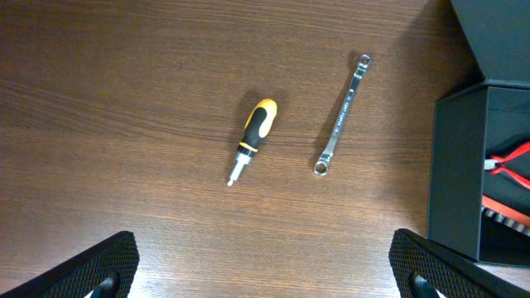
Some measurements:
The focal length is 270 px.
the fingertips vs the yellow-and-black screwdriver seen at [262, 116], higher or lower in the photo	lower
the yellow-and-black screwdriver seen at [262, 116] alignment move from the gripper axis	left: 0.004 m; down: 0.035 m
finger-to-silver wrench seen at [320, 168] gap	0.265 m
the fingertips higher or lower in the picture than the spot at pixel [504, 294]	higher
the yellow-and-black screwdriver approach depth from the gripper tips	0.239 m
